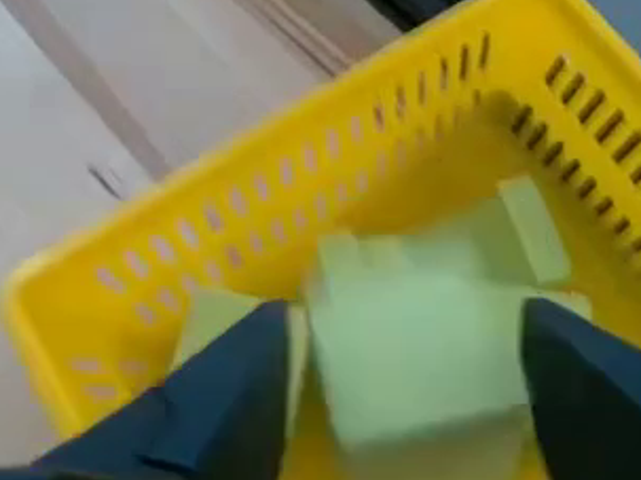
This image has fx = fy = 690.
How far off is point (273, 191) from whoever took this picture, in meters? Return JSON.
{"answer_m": 0.174}
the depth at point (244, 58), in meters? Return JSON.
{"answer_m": 0.231}
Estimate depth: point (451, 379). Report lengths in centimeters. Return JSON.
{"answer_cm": 12.6}
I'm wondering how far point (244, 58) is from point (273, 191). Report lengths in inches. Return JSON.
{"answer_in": 3.0}
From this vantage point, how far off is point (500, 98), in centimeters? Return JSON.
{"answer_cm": 20.4}
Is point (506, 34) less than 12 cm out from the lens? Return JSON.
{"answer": false}
